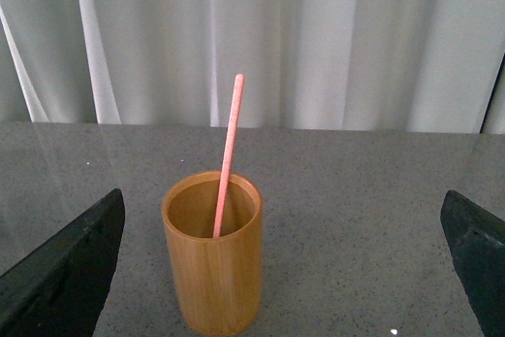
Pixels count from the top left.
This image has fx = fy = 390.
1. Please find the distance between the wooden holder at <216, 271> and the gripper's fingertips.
8.8 in
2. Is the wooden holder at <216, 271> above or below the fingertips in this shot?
below
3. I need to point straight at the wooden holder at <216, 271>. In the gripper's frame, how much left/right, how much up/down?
1.1 in left / 7.3 in down
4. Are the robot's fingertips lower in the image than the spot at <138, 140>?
yes
